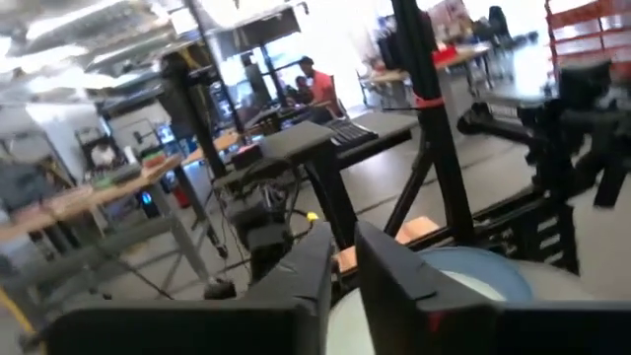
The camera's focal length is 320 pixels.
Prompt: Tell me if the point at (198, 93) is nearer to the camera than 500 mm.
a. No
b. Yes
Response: a

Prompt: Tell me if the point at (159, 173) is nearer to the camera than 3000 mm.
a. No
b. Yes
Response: b

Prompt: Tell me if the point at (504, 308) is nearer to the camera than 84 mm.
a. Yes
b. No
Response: a

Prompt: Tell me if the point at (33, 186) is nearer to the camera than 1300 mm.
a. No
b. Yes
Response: a

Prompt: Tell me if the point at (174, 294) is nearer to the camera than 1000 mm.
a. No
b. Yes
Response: a

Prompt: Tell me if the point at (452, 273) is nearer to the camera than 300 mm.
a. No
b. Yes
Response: a

